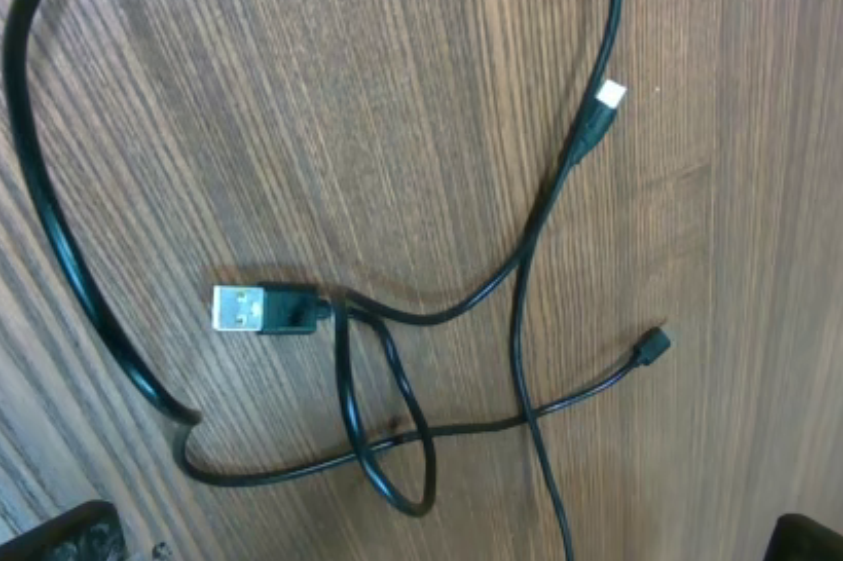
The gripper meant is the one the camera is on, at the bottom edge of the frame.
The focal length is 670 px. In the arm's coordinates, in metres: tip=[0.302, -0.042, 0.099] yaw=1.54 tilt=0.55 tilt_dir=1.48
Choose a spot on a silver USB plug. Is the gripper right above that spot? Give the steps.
Silver USB plug: pixel (258, 307)
Spot straight below the gripper: (230, 262)
Offset right in the picture: about 0.004 m
Offset up in the picture: about -0.013 m
Picture right, in the arm's axes = (cos(yaw), sin(yaw)) = (cos(1.54), sin(1.54)) = (0.031, 1.000)
Picture up, in the arm's axes = (-sin(yaw), cos(yaw)) = (-1.000, 0.031)
Move = offset right * picture right + offset up * picture up = 0.004 * (0.031, 1.000) + (-0.013) * (-1.000, 0.031) = (0.013, 0.004) m
New position = tip + move = (0.302, -0.042) + (0.013, 0.004) = (0.315, -0.038) m
Length of the move = sqrt(0.013^2 + 0.004^2) = 0.014 m
Lined up (within 0.02 m)? 0.014 < 0.02, so yes
